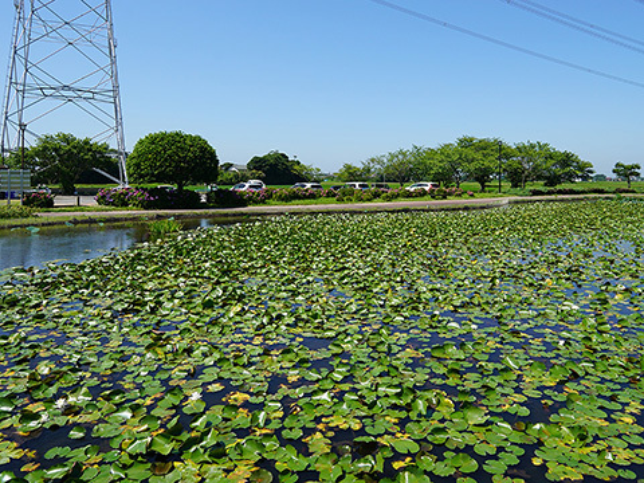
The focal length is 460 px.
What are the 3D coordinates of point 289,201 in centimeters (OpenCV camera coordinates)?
(-244, -298, 3445)

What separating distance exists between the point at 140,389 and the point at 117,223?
18.3 metres

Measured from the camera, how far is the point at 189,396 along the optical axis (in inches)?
170

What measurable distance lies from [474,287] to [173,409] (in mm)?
5688

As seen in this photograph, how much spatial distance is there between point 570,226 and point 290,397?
56.2 ft

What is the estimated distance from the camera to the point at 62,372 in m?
4.73

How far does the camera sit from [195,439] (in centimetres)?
340

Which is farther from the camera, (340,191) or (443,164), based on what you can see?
(443,164)

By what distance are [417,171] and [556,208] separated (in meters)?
40.2

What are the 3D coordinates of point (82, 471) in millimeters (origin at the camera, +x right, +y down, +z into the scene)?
(-1620, 1560, 3160)

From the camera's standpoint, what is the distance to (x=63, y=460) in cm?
333

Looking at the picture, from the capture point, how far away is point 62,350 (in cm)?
538

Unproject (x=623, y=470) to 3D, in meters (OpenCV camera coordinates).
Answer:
(2.11, 1.60, 3.12)

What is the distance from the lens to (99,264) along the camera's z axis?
10404 mm

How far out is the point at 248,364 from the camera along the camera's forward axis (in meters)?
4.98

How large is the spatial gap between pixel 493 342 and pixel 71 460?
14.6 feet

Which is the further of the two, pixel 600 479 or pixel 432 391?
pixel 432 391

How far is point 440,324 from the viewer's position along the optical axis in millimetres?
6145

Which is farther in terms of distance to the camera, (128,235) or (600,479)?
(128,235)

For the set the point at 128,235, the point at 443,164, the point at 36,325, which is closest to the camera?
the point at 36,325

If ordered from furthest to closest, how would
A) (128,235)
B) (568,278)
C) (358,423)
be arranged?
(128,235)
(568,278)
(358,423)

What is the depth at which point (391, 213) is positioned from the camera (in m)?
24.9

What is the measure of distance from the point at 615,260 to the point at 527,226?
745cm
